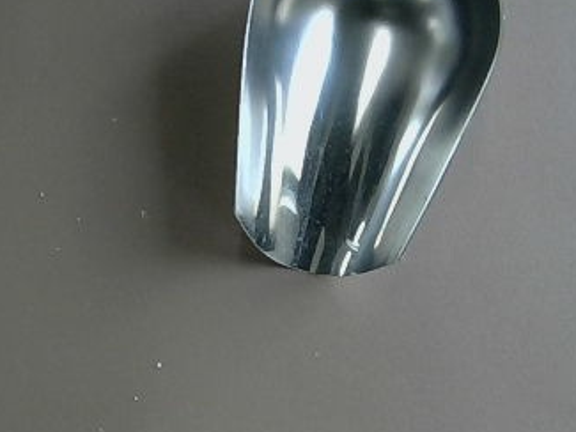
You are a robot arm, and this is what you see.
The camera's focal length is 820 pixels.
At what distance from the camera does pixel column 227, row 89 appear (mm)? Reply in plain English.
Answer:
In camera coordinates, pixel column 227, row 89 has a depth of 354 millimeters.
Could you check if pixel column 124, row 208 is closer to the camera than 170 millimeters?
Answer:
no
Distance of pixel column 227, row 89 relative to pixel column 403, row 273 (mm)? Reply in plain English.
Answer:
Measured in 3D, the distance from pixel column 403, row 273 to pixel column 227, row 89 is 109 millimeters.
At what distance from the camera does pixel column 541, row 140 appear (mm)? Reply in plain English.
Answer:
The range from the camera to pixel column 541, row 140 is 357 millimeters.
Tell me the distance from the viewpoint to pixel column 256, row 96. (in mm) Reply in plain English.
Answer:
The depth of pixel column 256, row 96 is 330 millimeters.
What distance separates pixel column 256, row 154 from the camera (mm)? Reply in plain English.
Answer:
Seen from the camera, pixel column 256, row 154 lies at a depth of 332 millimeters.
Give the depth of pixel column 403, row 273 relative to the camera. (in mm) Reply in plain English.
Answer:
Pixel column 403, row 273 is at a depth of 348 millimeters.
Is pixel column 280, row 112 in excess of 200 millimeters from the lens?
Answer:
yes
